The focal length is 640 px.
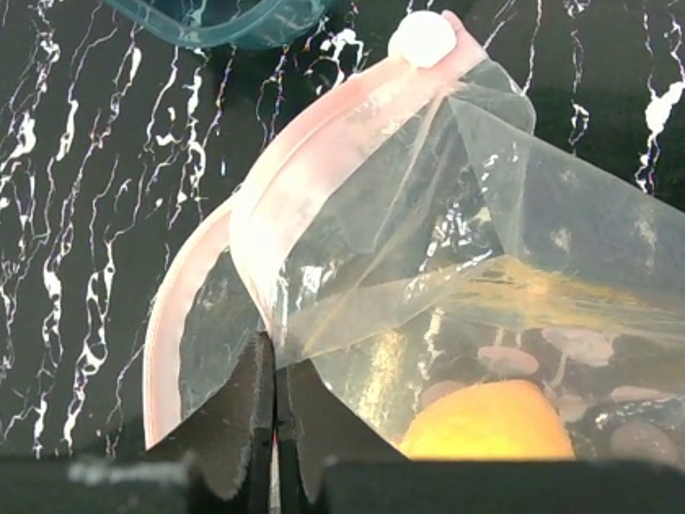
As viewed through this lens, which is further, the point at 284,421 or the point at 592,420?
the point at 592,420

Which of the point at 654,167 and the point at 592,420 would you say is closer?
the point at 592,420

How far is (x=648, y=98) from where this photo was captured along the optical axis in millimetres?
338

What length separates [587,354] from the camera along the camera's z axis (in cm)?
31.1

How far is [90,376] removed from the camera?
465mm

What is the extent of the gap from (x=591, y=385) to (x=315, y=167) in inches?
8.79

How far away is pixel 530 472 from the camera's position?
3.5cm

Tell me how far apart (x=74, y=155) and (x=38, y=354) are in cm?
16.5

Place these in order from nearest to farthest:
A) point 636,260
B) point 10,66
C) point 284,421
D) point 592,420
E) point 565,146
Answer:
point 284,421 < point 592,420 < point 636,260 < point 565,146 < point 10,66

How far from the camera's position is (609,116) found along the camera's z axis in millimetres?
345

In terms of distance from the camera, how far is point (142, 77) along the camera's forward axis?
48.9cm

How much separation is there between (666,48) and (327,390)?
313 millimetres

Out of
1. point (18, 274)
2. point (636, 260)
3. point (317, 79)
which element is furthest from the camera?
point (18, 274)

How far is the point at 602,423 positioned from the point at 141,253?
1.054ft

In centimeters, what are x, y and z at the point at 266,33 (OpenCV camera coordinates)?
(-4.6, -13.6, 38.7)

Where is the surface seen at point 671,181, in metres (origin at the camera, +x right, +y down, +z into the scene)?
(0.161, -0.037, 0.328)

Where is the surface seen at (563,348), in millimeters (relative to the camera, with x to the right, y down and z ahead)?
(103, 43, 308)

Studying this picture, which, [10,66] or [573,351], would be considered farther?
[10,66]

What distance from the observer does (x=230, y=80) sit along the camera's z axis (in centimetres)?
45.1

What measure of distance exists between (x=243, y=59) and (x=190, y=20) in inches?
2.57

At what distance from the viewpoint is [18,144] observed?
540mm

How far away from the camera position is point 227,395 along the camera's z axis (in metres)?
0.103

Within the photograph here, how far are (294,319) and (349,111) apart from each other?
0.051m
